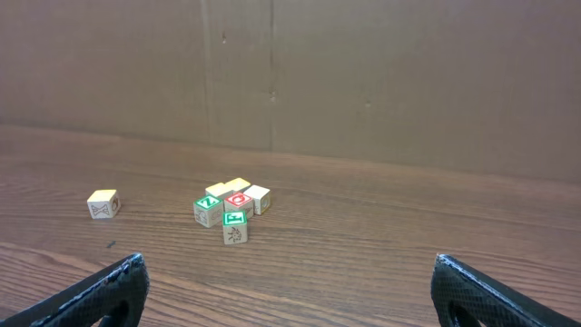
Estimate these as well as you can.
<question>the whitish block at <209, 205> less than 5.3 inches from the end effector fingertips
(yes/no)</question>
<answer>no</answer>
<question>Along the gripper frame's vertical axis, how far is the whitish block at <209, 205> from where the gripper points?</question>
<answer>down 6.0 inches</answer>
